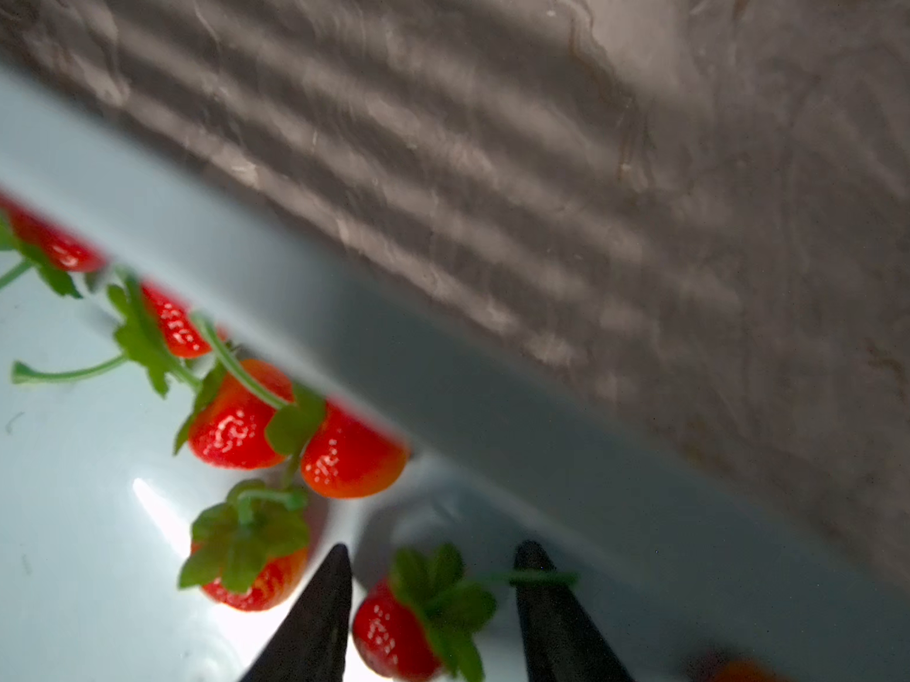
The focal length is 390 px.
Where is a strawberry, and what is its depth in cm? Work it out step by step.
Pixel: (353, 462)
Endpoints: (310, 439), (389, 485)
Size in the image = sqrt((389 - 310)^2 + (485 - 439)^2) = 91 px
Actual size ≈ 2.0 cm
Depth = focal length * actual size / size in the image = 390 * 2.0 / 91 = 8.6 cm
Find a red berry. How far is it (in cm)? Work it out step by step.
Pixel: (388, 633)
Endpoints: (367, 664), (418, 620)
Size in the image = sqrt((418 - 367)^2 + (664 - 620)^2) = 67 px
Actual size ≈ 1.5 cm
Depth = focal length * actual size / size in the image = 390 * 1.5 / 67 = 8.7 cm
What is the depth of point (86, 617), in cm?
10.5
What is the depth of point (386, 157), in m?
0.102
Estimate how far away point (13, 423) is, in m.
0.108
